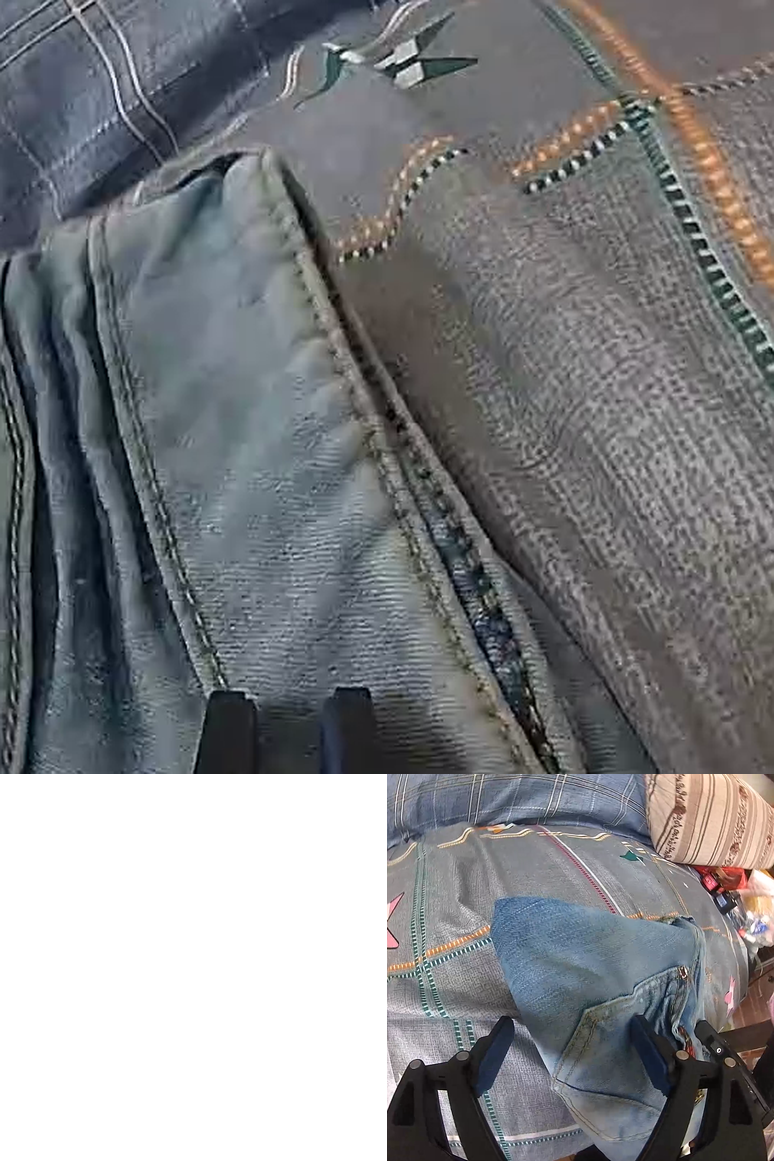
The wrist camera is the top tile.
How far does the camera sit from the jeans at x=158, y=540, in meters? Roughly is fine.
About 0.13 m
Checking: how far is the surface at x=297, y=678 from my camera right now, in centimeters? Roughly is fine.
About 12 cm
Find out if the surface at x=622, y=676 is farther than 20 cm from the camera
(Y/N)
N
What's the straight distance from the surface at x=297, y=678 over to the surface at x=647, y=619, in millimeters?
About 48 mm
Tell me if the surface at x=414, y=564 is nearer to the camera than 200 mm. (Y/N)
Y
